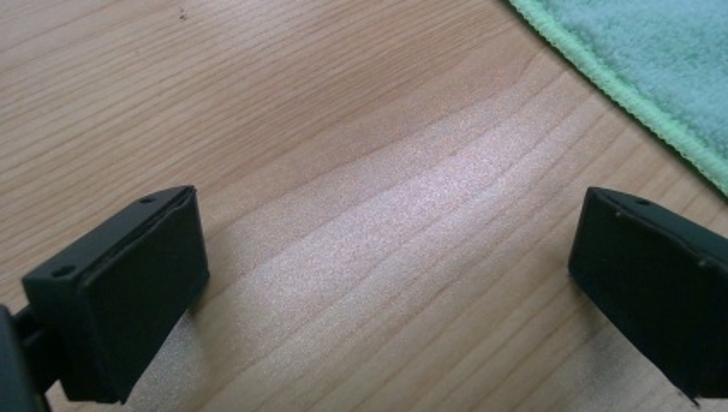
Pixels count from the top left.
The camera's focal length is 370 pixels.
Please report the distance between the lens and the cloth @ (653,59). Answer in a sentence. The range from the camera to the cloth @ (653,59) is 4.9 inches.
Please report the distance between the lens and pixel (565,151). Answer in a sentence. The range from the camera to pixel (565,151) is 4.4 inches.
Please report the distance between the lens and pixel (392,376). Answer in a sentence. The range from the camera to pixel (392,376) is 3.4 inches.
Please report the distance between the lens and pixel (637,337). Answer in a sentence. The range from the camera to pixel (637,337) is 2.8 inches.
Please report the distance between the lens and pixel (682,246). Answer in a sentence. The range from the camera to pixel (682,246) is 2.4 inches.
